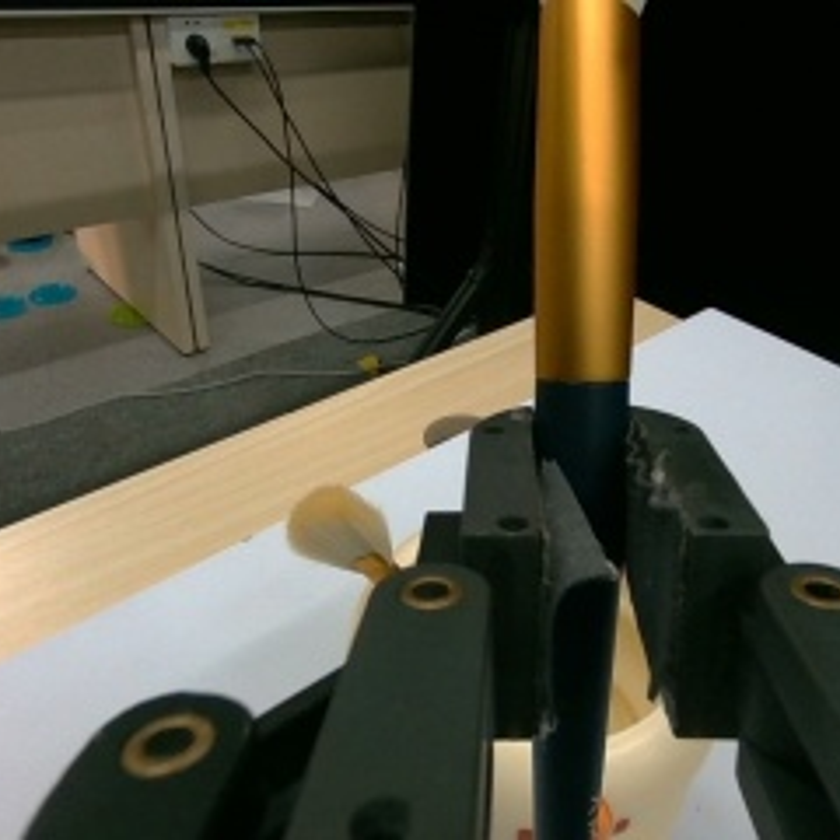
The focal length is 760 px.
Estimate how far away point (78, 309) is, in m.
1.778
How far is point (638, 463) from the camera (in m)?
0.092
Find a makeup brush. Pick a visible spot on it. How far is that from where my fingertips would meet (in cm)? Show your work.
Where the fingertips would meet: at (582, 470), depth ≈ 11.4 cm
Makeup brush: at (334, 523), depth ≈ 18.0 cm
Forward = object depth − fingertip depth = 18.0 − 11.4 = 6.6 cm
Right of the fingertips ≈ -5.3 cm
Down from the fingertips ≈ 1.7 cm
Straight-line distance = √(forward² + right² + down²) = √(6.6² + (-5.3)² + 1.7²) = 8.6 cm
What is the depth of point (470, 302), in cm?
149.6
